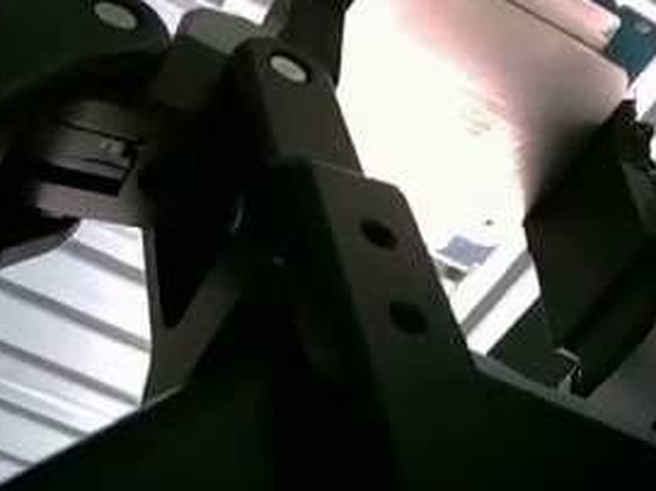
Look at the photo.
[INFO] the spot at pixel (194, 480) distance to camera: 0.070 m
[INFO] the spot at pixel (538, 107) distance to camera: 0.138 m
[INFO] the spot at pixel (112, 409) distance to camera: 0.522 m
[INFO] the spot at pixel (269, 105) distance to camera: 0.099 m
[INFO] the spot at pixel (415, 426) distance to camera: 0.069 m
